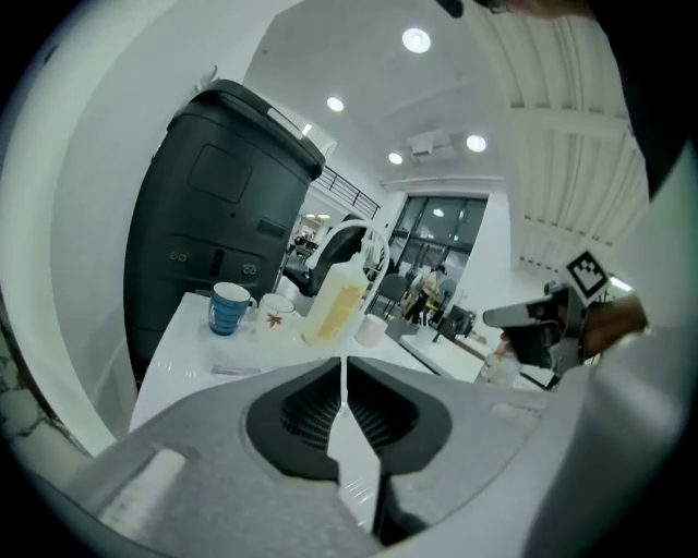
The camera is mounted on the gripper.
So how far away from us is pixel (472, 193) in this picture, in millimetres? Maybe 4148 millimetres.
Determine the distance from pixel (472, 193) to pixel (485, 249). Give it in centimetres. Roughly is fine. Roughly 194 centimetres.
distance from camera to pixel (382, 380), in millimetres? Somewhere near 74 millimetres.
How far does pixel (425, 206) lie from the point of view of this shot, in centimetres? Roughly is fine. It's 583 centimetres away.
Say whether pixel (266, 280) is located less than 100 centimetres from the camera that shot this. yes
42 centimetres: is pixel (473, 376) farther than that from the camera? yes
